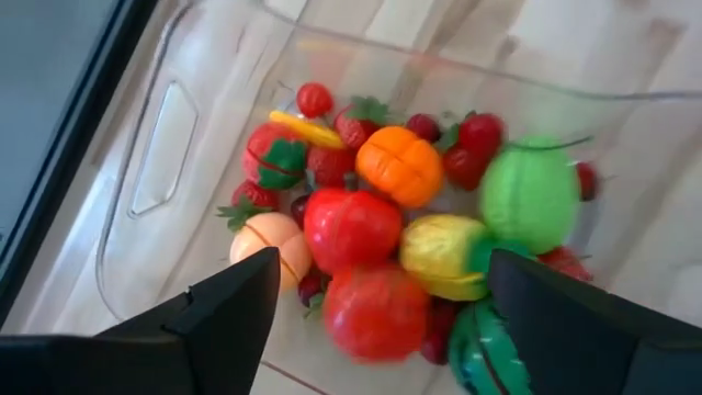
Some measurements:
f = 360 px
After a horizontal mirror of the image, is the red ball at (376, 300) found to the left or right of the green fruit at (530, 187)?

Right.

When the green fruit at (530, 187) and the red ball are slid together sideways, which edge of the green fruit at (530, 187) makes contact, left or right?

Left.

